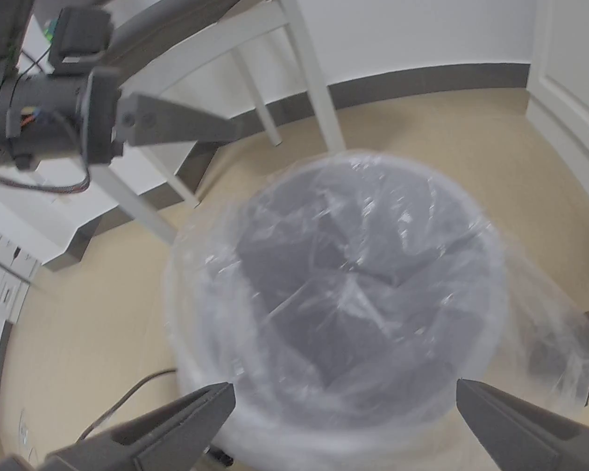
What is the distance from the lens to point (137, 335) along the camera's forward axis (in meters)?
0.555

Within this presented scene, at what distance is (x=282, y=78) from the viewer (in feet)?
2.417

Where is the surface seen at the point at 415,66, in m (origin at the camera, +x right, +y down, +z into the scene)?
(0.351, -0.549, 0.621)

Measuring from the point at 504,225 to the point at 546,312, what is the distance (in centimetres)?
17.6

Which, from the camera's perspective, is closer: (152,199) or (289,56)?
(289,56)

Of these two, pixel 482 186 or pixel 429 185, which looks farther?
pixel 482 186

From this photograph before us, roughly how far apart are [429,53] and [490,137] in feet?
1.128

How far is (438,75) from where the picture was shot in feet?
2.042

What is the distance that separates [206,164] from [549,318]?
1.060 meters

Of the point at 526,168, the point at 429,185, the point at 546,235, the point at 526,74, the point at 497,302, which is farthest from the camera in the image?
the point at 526,74

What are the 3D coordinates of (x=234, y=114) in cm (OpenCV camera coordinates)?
(-23.0, -44.4, 86.0)

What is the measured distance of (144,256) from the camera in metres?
0.744

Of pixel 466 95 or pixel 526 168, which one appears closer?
pixel 526 168

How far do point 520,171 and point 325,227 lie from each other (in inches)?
19.08

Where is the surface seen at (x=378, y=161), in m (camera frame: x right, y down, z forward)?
(0.072, -0.067, 0.203)

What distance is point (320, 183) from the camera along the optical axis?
0.238 m

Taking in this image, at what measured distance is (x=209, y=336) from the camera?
0.538 ft

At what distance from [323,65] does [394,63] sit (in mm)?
222

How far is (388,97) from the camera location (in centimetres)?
72.3

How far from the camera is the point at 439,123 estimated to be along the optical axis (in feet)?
1.867

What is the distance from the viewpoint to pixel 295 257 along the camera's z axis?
11.08 inches

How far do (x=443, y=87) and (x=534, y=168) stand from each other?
0.441m

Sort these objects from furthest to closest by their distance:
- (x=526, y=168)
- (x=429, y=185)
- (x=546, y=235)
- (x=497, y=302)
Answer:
(x=526, y=168)
(x=546, y=235)
(x=429, y=185)
(x=497, y=302)
